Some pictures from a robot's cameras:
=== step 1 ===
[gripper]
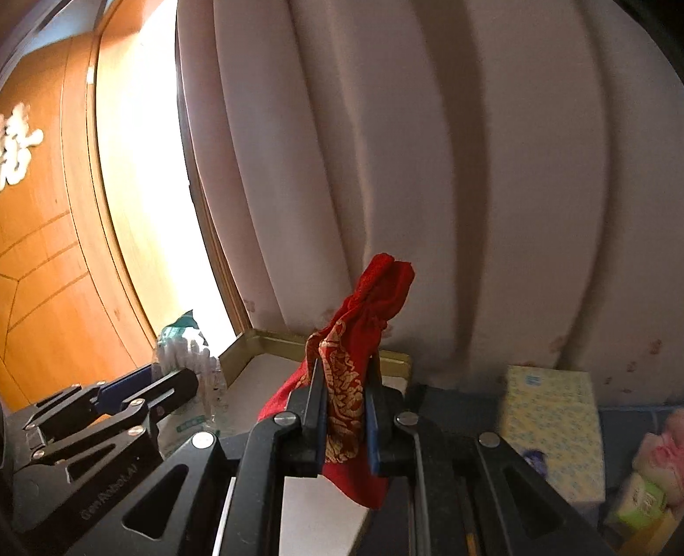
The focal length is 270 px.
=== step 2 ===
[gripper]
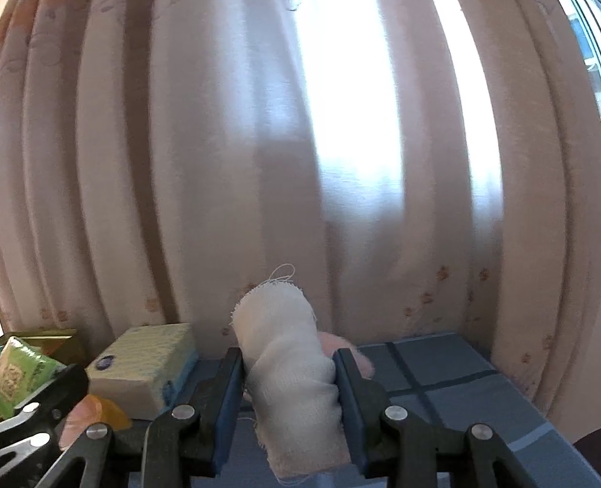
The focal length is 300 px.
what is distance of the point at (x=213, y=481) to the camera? That's 0.156 metres.
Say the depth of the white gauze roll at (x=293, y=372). Close to 0.097 metres.
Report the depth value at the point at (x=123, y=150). I'd estimate 0.280 metres.
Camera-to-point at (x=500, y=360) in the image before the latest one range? Maybe 0.192 metres.
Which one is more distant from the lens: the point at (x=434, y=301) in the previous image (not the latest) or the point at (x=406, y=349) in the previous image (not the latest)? Farther: the point at (x=406, y=349) in the previous image (not the latest)
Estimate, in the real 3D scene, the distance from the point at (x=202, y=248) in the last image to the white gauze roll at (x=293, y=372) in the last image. Around 0.251 metres, point to point.
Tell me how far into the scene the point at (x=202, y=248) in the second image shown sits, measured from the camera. 0.320 metres.
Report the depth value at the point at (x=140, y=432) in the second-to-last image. 0.075 metres from the camera.
